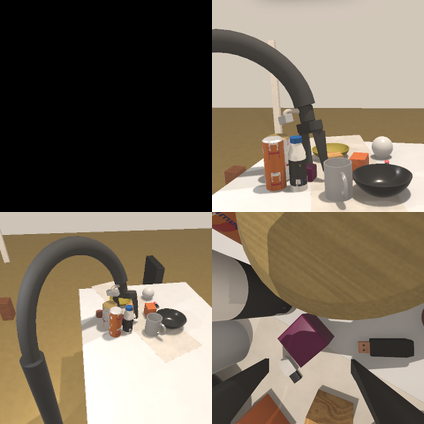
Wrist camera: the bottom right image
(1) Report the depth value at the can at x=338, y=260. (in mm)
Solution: 27 mm
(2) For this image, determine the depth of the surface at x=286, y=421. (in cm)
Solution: 17.6 cm
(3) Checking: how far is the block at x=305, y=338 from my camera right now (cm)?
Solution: 12.1 cm
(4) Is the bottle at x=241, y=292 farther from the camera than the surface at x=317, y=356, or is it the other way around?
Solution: the surface at x=317, y=356
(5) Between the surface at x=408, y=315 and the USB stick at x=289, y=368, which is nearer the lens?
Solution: the surface at x=408, y=315
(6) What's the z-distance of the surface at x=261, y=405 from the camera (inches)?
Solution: 6.6 in
